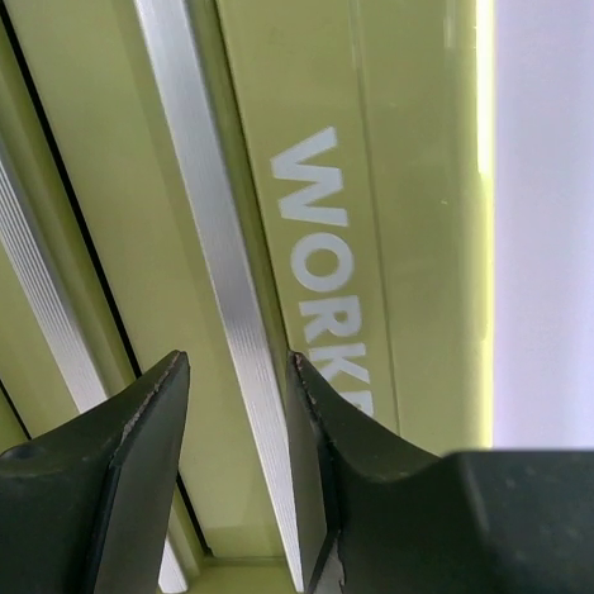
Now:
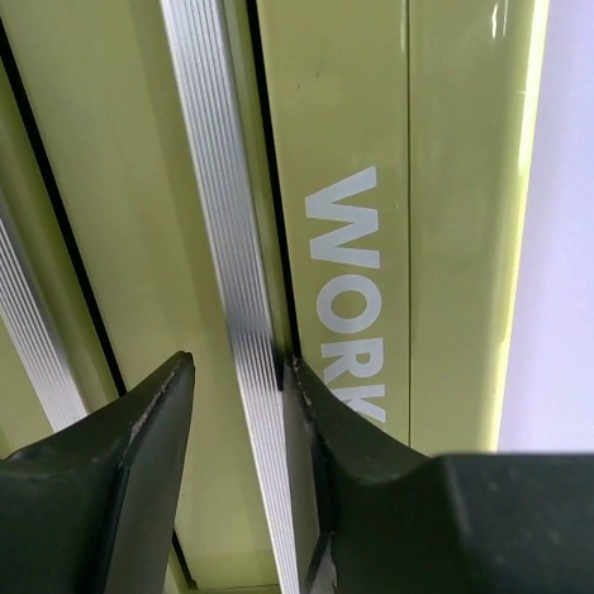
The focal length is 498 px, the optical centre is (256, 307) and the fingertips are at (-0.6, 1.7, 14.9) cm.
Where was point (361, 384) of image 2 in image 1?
[341, 343]
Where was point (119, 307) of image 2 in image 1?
[123, 274]
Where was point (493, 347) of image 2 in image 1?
[469, 305]
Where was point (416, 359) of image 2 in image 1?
[392, 318]
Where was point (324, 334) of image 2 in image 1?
[302, 293]
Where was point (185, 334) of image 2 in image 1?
[181, 305]
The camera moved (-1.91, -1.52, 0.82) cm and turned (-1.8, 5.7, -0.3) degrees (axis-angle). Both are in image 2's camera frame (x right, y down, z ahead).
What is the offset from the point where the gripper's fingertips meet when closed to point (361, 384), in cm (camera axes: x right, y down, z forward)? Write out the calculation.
In image 1: (341, 343)
Lens distortion: small
With the camera's turn undone = (341, 343) rotated by (1.8, -5.7, 0.3) degrees = (290, 327)
Disparity in x = 290 − 361 = -71 px
Pixels from centre = 290 − 256 = 34 px
Depth = (focal length × move right − pixels from centre × move ahead) / disparity = (498 × (-1.91) − 34 × 0.82) / (-71) = (-951.18 − 27.88) / (-71) = -979.06 / (-71) = 13.8 cm
Right of the camera = (x − centre x) × depth / focal length = (361 − 256) × 13.8 / 498 = 2.9 cm
Down from the camera = (y − centre y) × depth / focal length = (384 − 307) × 13.8 / 498 = 2.1 cm
Offset = (right, down, depth) − fingertips = (2.9, 2.1, 13.8) − (-0.6, 1.7, 14.9) = (3.5, 0.4, -1.1) cm
Would closing now pinch that exact spot? maybe
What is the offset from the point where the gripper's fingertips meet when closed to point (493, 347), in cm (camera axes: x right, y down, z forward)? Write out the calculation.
In image 1: (469, 305)
Lens distortion: small
With the camera's turn undone = (469, 305) rotated by (1.8, -5.7, 0.3) degrees = (413, 291)
Disparity in x = 413 − 493 = -80 px
Pixels from centre = 413 − 256 = 157 px
Depth = (focal length × move right − pixels from centre × move ahead) / disparity = (498 × (-1.91) − 157 × 0.82) / (-80) = (-951.18 − 128.74) / (-80) = -1079.92 / (-80) = 13.5 cm
Right of the camera = (x − centre x) × depth / focal length = (493 − 256) × 13.5 / 498 = 6.4 cm
Down from the camera = (y − centre y) × depth / focal length = (347 − 307) × 13.5 / 498 = 1.1 cm
Offset = (right, down, depth) − fingertips = (6.4, 1.1, 13.5) − (-0.6, 1.7, 14.9) = (7.0, -0.6, -1.4) cm
Would closing now pinch that exact spot? no
